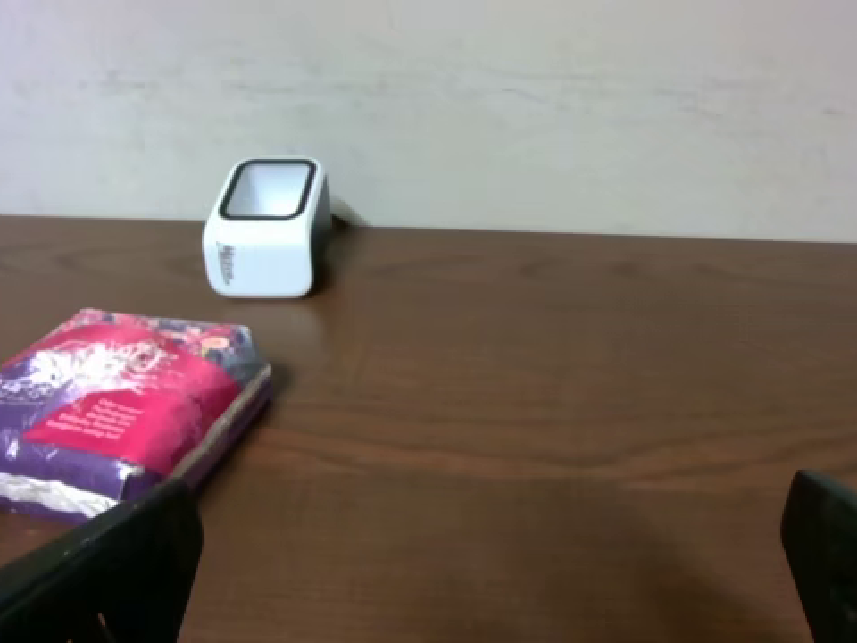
Q1. right of the claw: the white barcode scanner?
A1. No

Q2. How far forward along the gripper's axis does the white barcode scanner sit relative to the gripper's fingertips, in mm? Digits only.
A2. 377

